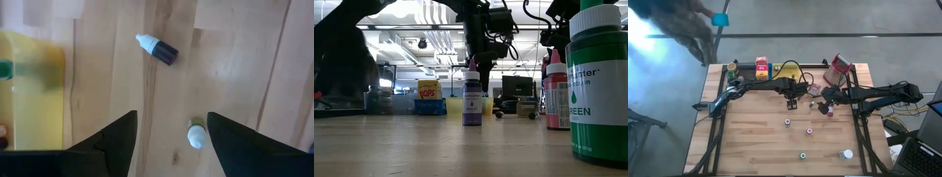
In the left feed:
Tell the distance of the fingers tips to the small white-capped bottle at (195,133). I need it in inches. Roughly is fine. approximately 2 inches
Which way should I jog the tool to line it up with the dark white-capped bottle at (158,48), left or right? left
In the image, to point at the dark white-capped bottle at (158,48), up or down for the end effector? up
